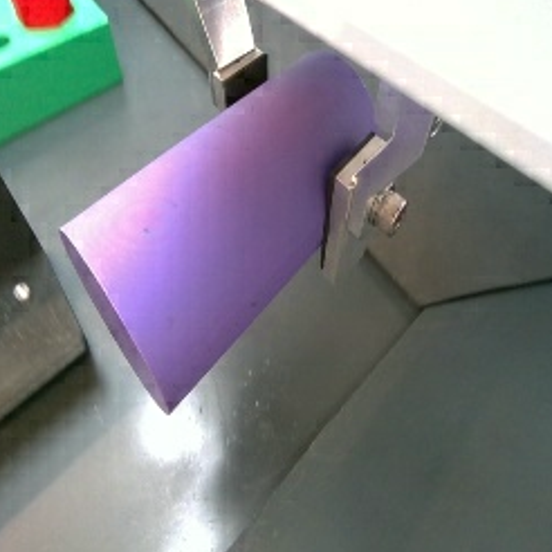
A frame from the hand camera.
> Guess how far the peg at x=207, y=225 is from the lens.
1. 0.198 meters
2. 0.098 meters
2.
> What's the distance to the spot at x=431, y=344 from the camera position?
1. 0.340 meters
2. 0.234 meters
2.
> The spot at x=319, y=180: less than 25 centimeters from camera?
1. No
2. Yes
2.
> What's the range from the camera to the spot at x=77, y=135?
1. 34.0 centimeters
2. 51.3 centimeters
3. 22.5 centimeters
1.
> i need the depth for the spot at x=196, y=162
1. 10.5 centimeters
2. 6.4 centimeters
1.
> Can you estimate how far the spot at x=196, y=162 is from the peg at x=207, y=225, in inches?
0.7 inches
